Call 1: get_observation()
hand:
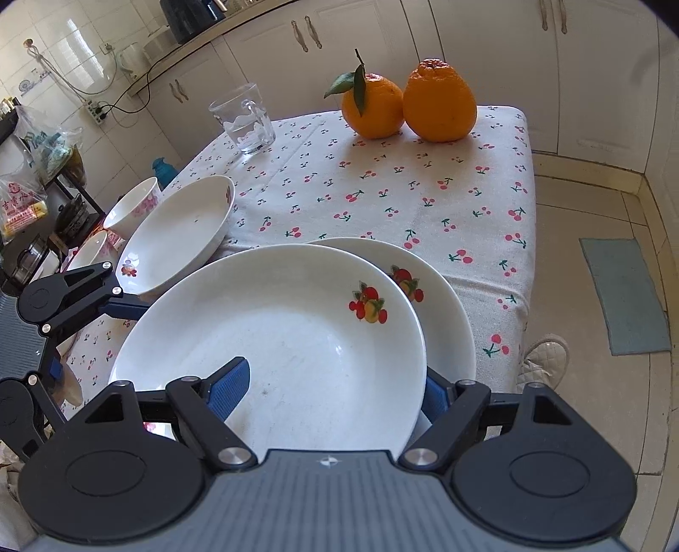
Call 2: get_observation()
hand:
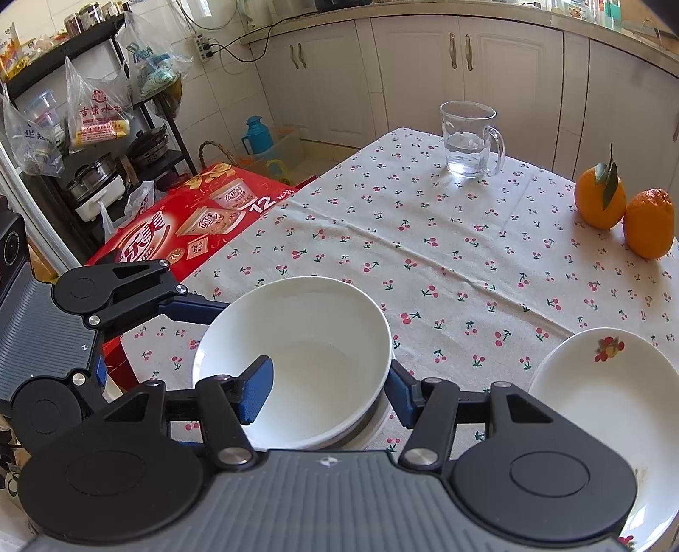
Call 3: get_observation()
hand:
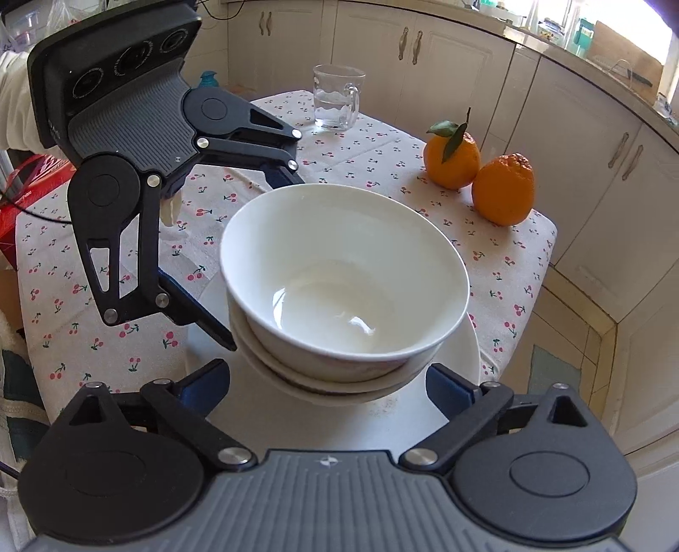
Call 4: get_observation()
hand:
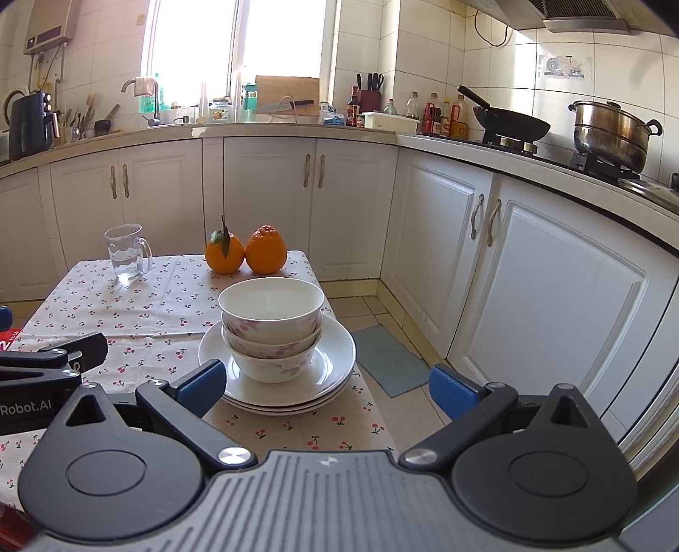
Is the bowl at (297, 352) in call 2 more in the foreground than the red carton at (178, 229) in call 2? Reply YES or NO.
YES

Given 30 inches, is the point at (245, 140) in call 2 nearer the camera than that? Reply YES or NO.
NO

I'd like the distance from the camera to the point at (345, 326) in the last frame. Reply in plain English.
Close to 54.6 inches.

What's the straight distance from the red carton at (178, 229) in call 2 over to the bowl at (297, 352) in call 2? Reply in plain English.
I'd say 17.3 inches.

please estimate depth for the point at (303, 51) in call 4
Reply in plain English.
55.9 inches, roughly.

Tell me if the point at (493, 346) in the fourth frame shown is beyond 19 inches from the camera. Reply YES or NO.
YES

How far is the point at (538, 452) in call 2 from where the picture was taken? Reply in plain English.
2.0 inches or so.

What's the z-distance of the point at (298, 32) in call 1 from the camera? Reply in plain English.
Its depth is about 33.3 inches.

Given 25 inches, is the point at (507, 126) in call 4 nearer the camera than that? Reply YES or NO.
NO

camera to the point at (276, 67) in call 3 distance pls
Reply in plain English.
Estimated at 52.3 inches.

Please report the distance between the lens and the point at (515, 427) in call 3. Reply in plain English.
I'd estimate 3.0 inches.

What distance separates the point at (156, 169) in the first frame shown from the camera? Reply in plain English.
Estimated at 57.8 inches.

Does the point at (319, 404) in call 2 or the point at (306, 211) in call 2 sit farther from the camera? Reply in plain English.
The point at (306, 211) in call 2 sits farther back.

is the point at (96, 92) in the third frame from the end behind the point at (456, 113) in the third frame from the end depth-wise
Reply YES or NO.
YES

